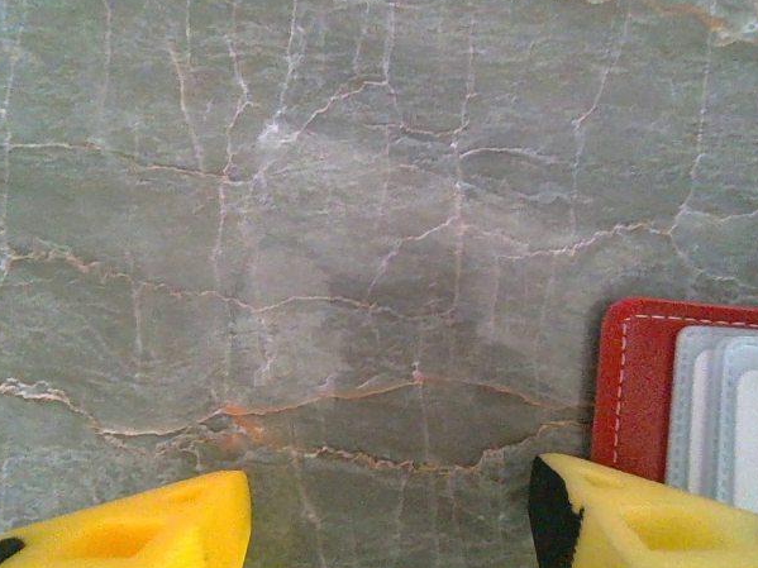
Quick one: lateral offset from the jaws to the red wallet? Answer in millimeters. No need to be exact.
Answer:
right by 46
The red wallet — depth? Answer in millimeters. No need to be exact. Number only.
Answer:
91
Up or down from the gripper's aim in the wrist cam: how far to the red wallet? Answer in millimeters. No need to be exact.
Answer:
up by 27
